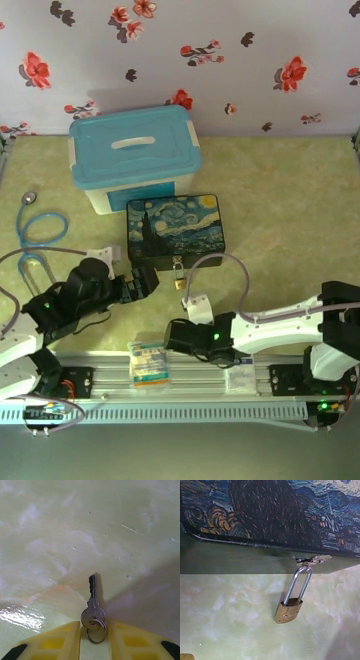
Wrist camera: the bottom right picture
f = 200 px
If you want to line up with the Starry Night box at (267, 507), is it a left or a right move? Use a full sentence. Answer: For alignment with the Starry Night box at (267, 507), the direction of travel is left.
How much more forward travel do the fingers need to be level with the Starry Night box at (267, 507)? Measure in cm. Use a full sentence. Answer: Along where the gripper points, the separation between its tips and the Starry Night box at (267, 507) is 8.2cm.
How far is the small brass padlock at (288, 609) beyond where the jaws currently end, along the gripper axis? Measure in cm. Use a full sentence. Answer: Projected onto the approach axis, the distance from the fingertips to the small brass padlock at (288, 609) comes to 11.2cm.
